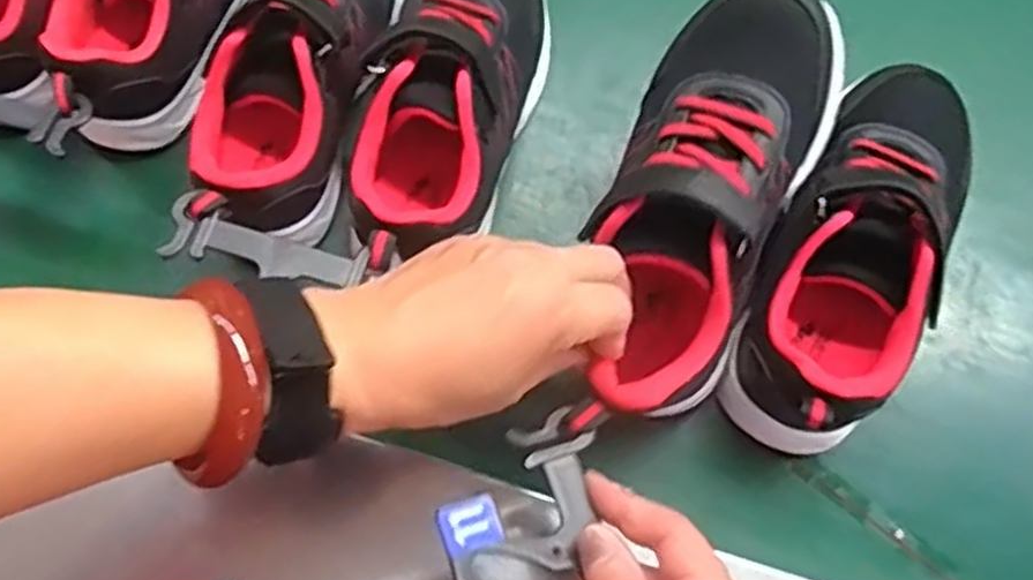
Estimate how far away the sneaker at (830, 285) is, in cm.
39.6
